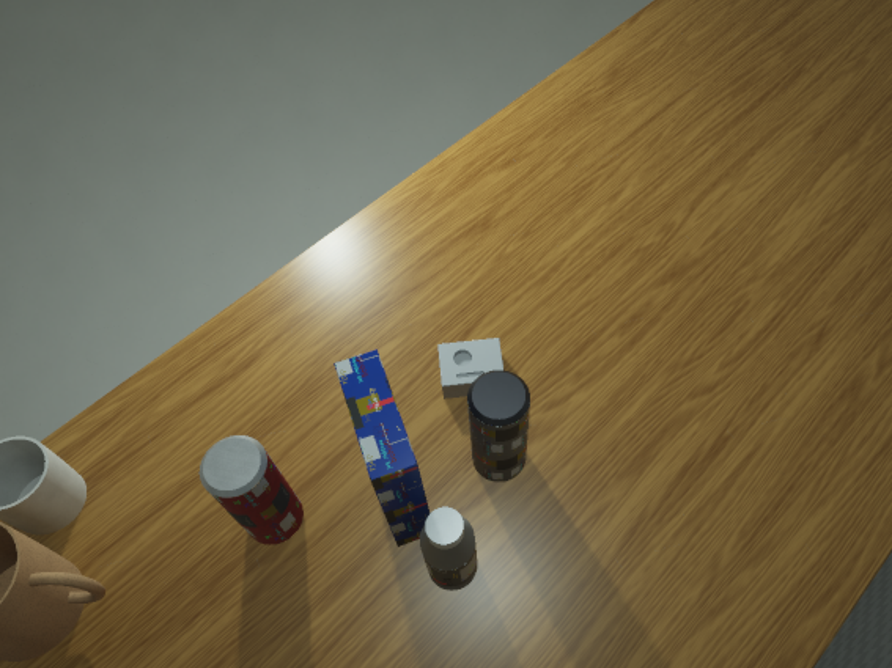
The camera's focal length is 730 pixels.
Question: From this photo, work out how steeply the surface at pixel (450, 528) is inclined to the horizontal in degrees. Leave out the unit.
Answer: 1

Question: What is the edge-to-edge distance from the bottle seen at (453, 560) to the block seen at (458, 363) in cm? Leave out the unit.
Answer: 15.0

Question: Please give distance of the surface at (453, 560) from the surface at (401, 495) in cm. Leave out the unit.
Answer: 6.7

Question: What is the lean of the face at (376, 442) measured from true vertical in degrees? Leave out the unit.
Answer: 90

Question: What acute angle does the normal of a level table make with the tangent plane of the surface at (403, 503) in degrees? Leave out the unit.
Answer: 0

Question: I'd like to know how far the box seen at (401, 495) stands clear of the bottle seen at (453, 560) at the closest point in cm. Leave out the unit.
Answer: 1.2

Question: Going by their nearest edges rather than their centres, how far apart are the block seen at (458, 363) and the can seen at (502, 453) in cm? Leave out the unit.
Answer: 4.7

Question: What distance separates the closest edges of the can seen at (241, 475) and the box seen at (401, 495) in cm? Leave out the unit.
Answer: 7.3

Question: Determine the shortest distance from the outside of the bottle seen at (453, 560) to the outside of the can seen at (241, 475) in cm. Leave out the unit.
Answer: 12.5

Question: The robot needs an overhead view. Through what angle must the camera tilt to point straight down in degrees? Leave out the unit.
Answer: 33

